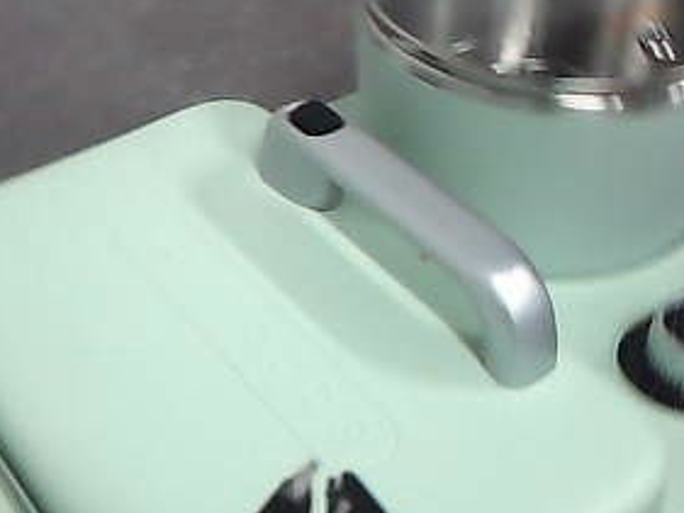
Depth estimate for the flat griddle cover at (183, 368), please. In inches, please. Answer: 14.4 in from the camera.
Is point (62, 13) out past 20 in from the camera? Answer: yes
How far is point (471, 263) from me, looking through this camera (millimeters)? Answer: It's 345 mm away.
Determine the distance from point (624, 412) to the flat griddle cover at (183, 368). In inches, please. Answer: That's roughly 5.6 in.
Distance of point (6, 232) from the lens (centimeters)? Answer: Close to 41.8 cm.
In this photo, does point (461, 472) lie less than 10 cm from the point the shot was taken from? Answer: no
